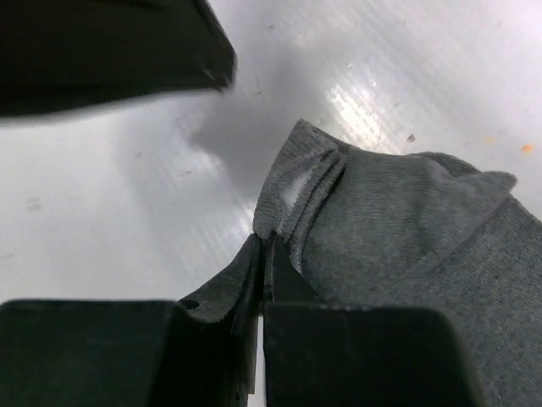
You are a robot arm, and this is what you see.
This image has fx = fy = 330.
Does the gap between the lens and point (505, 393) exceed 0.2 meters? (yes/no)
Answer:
no
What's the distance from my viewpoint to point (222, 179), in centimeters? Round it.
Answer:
Its depth is about 17 centimeters.
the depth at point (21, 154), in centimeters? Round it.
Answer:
The depth is 21 centimeters.
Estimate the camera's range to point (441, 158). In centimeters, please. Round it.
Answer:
14 centimeters, roughly.
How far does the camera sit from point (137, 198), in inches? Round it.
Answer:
Approximately 7 inches.
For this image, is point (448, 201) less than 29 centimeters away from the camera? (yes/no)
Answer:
yes
